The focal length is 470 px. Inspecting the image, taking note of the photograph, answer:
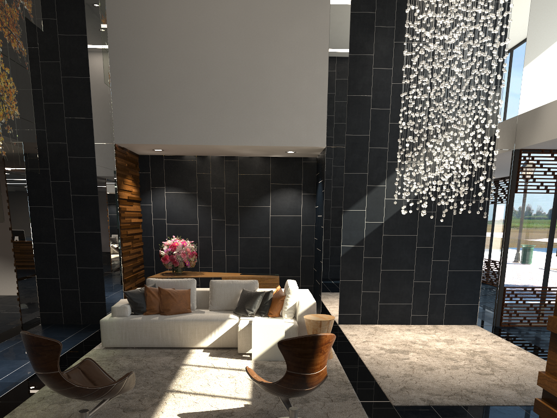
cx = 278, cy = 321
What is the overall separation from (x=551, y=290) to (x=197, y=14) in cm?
692

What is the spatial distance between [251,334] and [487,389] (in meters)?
2.79

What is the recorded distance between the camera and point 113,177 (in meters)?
7.20

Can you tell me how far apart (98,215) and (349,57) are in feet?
14.7

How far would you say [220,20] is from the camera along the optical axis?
22.2 ft

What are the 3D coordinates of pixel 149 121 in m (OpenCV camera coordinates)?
(-1.94, -3.01, 7.04)

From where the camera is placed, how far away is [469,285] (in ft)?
25.3

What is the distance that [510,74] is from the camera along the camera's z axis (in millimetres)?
7037

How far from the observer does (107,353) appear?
6.03m

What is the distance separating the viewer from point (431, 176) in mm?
6263

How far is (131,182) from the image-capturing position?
26.0 feet

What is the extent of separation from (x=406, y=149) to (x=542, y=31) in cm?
255

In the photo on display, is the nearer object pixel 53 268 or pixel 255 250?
pixel 53 268

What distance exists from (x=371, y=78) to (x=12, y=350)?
6.37m

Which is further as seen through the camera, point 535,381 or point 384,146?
point 384,146

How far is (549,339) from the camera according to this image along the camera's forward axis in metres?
7.02

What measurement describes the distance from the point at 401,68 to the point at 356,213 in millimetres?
2180

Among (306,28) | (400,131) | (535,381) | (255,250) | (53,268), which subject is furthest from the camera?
(255,250)

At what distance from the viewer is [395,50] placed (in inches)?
273

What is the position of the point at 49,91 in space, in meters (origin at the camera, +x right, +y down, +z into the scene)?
(-3.37, -3.40, 6.91)

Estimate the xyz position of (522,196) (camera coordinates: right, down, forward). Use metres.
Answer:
(3.86, -1.98, 7.43)

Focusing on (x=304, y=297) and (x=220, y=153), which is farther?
(x=220, y=153)

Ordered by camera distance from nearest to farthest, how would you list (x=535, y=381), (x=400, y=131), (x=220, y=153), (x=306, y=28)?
(x=535, y=381)
(x=400, y=131)
(x=306, y=28)
(x=220, y=153)
